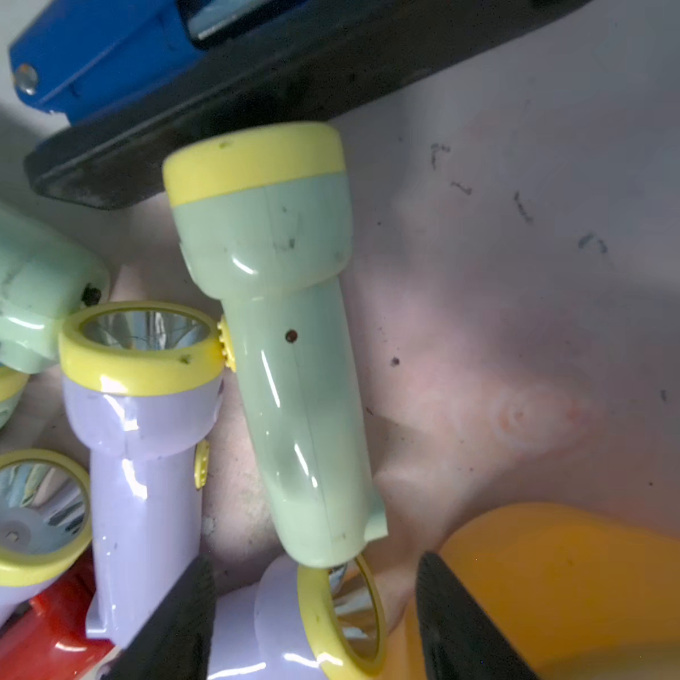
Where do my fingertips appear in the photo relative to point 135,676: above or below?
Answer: above
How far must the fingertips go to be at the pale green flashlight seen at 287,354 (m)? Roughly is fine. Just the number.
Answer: 0.05
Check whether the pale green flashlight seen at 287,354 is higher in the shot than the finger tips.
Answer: yes
